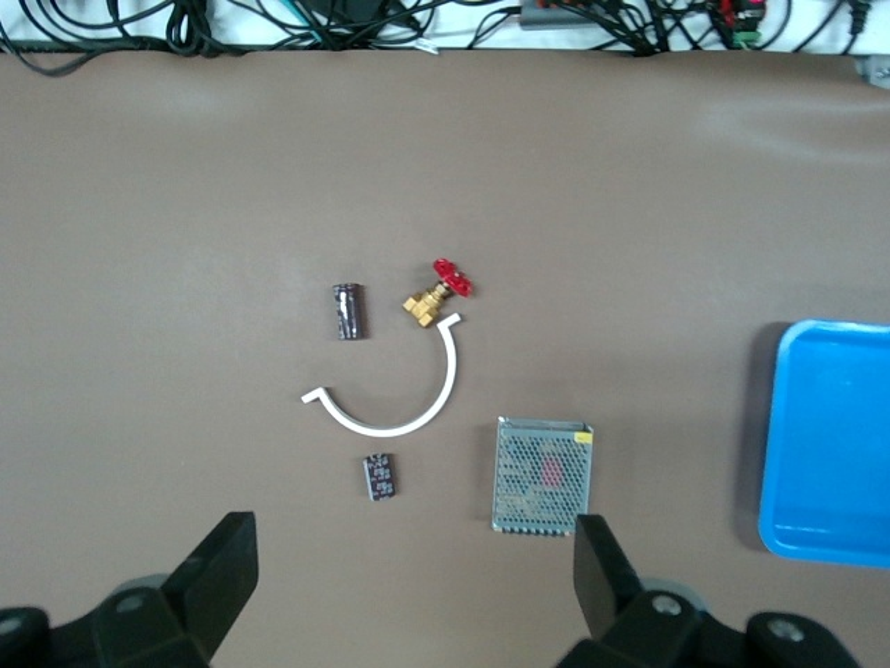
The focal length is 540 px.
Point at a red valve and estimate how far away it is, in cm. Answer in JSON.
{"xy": [447, 270], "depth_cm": 58.6}
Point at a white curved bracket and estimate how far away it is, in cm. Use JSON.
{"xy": [381, 432], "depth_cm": 60.1}
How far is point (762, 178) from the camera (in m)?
0.610
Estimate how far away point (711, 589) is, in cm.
61.8
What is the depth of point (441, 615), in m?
0.625
